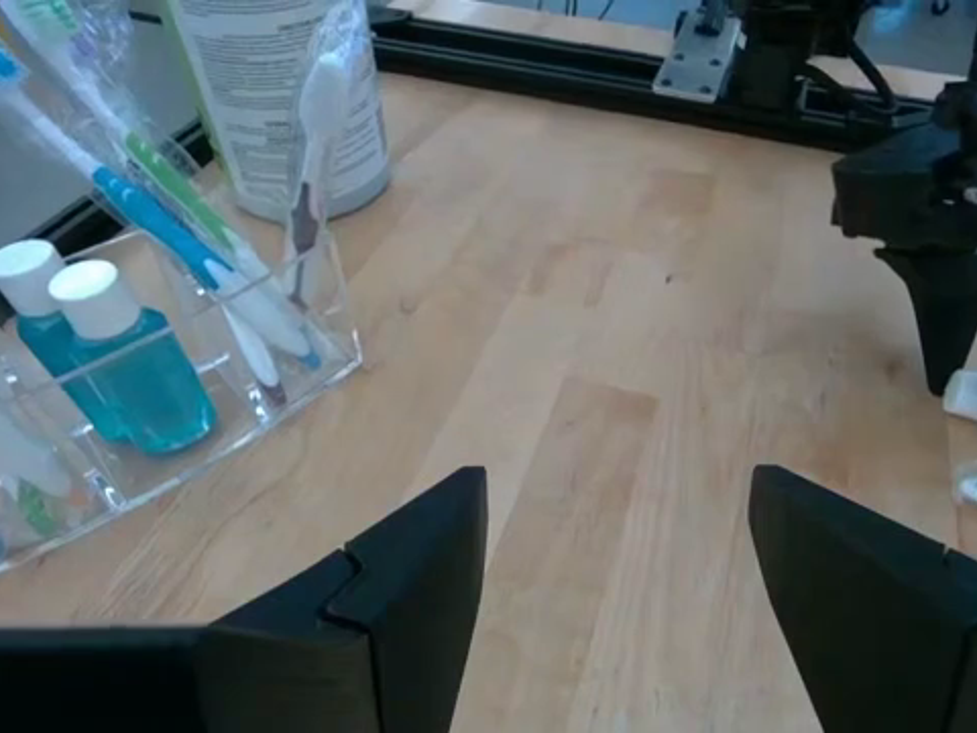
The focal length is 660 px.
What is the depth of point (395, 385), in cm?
32.7
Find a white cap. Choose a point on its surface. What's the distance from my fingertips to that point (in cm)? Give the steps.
Where the fingertips would meet: pixel (616, 489), depth: about 11.0 cm
White cap: pixel (90, 292), depth: about 22.9 cm
Forward = object depth - fingertip depth = 22.9 - 11.0 = 11.9 cm
Right of the fingertips: about -17.3 cm
Down from the fingertips: about -4.8 cm
Total distance = sqrt(forward^2 + right^2 + down^2) = sqrt(11.9^2 + (-17.3)^2 + (-4.8)^2) = 21.5 cm
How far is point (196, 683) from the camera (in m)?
0.04
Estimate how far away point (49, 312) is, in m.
0.24
